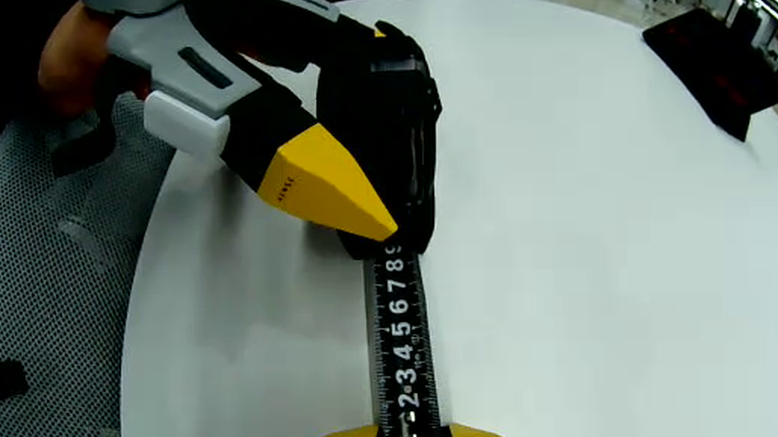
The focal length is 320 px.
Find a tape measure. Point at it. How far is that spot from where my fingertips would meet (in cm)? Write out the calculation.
Where the fingertips would meet: at (424, 410), depth ≈ 12.5 cm
Tape measure: at (407, 412), depth ≈ 10.9 cm
Forward = object depth - fingertip depth = 10.9 - 12.5 = -1.6 cm
Right of the fingertips ≈ -0.7 cm
Down from the fingertips ≈ -0.8 cm
Straight-line distance = sqrt(forward^2 + right^2 + down^2) = sqrt((-1.6)^2 + (-0.7)^2 + (-0.8)^2) = 1.9 cm
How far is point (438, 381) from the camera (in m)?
0.134
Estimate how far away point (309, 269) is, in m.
0.157
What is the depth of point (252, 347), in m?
0.140
